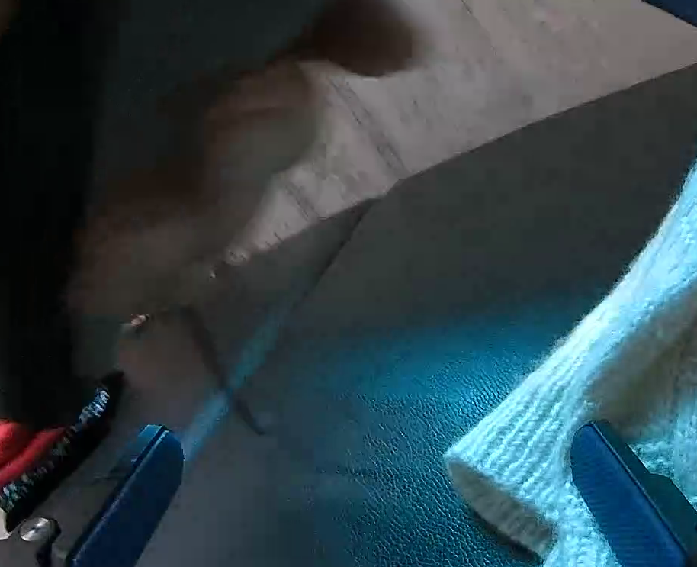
the point at x=597, y=59 distance to camera (millimetres) = 395
real distance the point at x=461, y=59 to the point at x=592, y=27 (millimetres) = 148
greater camera distance (the point at x=461, y=59, the point at x=285, y=243) = point at x=285, y=243
